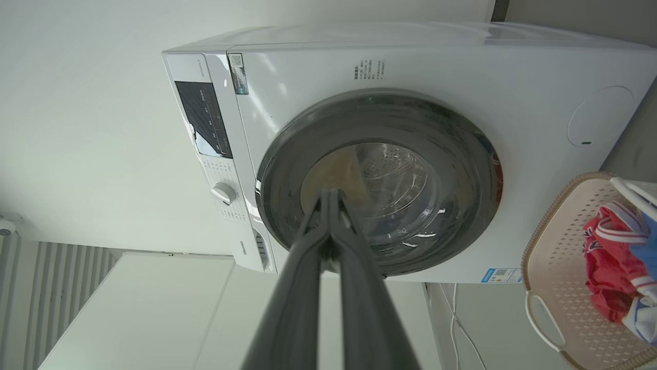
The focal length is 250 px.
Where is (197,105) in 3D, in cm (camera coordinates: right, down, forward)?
(-23.8, -14.2, 46.6)

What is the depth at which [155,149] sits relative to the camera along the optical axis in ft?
4.024

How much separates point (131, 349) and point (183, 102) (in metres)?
1.444

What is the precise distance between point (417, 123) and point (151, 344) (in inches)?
63.71

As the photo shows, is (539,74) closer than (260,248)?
Yes

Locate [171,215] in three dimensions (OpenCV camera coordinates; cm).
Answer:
(-92.1, 19.6, 149.8)

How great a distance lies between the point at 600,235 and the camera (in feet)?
1.218

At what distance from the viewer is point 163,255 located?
174.3 cm

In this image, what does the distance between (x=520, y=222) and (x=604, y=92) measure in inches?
11.79

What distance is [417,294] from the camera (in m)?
1.470

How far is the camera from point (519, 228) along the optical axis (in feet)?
1.911

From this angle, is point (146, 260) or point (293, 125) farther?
point (146, 260)

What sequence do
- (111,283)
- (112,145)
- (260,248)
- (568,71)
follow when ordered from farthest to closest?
(111,283), (112,145), (260,248), (568,71)

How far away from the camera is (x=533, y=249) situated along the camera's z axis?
51.7 cm

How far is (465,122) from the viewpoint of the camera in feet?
1.304

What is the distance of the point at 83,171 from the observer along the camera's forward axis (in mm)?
1334

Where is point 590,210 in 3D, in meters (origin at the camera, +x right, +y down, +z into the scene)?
(0.485, 0.053, 0.444)

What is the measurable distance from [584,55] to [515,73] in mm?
105

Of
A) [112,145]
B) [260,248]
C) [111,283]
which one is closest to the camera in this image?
[260,248]

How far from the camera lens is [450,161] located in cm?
45.7

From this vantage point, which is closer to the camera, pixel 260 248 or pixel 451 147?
pixel 451 147

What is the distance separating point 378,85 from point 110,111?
1287 millimetres

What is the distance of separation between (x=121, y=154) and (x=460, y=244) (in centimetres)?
152.9
